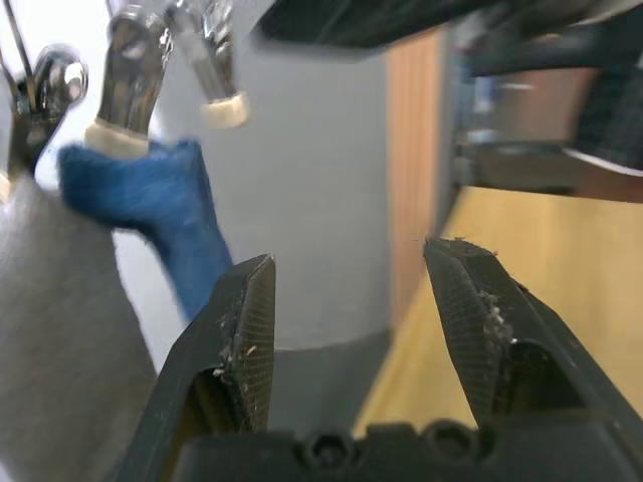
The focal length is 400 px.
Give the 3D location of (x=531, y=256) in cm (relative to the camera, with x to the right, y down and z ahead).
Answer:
(19.8, 1.7, 37.3)

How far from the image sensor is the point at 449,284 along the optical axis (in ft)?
0.282

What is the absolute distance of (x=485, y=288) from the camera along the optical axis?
0.073 metres

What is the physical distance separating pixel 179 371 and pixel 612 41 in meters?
0.170

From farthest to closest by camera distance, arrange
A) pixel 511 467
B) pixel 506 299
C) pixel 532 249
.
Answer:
pixel 532 249
pixel 506 299
pixel 511 467

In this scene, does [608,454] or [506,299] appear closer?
[608,454]

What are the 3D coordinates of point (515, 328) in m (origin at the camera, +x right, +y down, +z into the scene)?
(0.032, 0.015, 0.064)

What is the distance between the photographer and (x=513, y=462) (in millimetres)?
48

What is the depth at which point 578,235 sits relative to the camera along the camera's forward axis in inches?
15.63

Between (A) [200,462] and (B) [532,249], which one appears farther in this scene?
(B) [532,249]

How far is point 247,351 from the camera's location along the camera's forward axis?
0.071 m

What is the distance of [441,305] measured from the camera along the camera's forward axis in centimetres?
9.3

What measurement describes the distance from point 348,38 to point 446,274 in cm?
6.5

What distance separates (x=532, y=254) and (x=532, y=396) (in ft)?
1.158

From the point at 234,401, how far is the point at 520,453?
0.140 ft

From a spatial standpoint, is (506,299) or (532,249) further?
(532,249)

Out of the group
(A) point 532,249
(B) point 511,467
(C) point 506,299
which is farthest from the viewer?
(A) point 532,249

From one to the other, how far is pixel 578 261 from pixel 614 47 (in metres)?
0.275

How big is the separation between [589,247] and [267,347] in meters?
0.400

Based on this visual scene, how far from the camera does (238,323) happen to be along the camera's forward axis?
7.0cm

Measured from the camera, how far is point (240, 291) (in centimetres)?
7.8

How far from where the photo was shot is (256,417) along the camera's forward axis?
72 mm

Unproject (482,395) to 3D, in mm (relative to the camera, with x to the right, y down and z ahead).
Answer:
(29, 28, 71)
